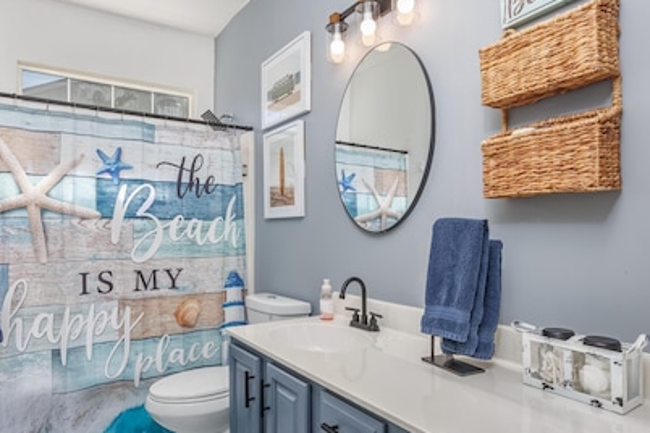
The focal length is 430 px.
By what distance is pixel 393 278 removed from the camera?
1705mm

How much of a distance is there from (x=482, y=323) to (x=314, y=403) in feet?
1.72

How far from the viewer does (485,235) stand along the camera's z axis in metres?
1.24

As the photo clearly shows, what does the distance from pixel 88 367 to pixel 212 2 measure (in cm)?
230

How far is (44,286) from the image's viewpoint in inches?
77.9

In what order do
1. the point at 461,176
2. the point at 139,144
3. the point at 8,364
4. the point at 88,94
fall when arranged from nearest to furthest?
the point at 461,176, the point at 8,364, the point at 139,144, the point at 88,94

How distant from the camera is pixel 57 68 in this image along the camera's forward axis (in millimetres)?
2585

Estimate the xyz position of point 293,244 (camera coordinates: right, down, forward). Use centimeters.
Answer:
(-18, 16, 230)

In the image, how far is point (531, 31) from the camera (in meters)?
1.21

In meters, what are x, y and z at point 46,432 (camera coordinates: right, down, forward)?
(-1.39, 1.07, 1.96)

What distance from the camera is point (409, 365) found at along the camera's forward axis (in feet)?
4.21

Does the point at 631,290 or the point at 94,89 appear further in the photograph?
the point at 94,89

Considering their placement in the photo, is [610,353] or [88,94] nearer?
[610,353]

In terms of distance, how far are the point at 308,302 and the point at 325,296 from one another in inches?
11.1

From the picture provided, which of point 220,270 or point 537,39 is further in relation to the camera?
point 220,270

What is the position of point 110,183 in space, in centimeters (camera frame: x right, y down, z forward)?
(-115, -17, 220)

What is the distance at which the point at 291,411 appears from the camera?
1285mm

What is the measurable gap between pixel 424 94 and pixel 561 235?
2.21 ft

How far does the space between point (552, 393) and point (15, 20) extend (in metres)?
3.23

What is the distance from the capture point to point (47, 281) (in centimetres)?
199

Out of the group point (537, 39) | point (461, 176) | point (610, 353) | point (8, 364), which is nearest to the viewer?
point (610, 353)

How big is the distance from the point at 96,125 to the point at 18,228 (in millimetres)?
649

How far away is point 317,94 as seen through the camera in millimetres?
2109
